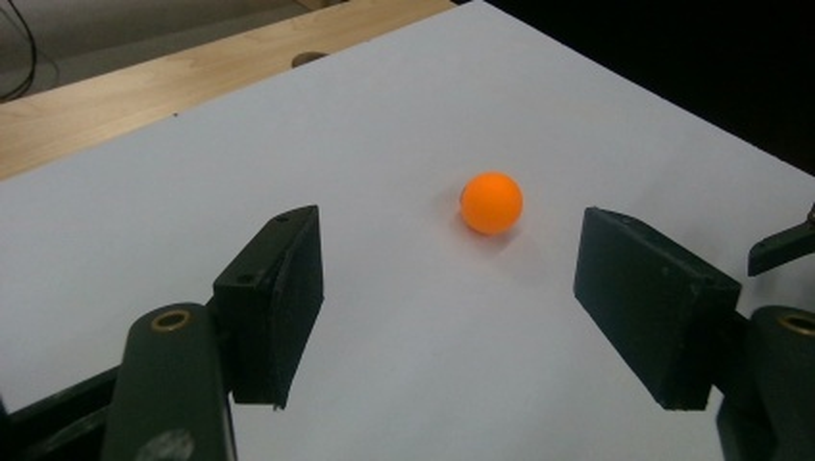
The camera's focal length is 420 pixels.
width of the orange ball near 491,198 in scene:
0.038 m
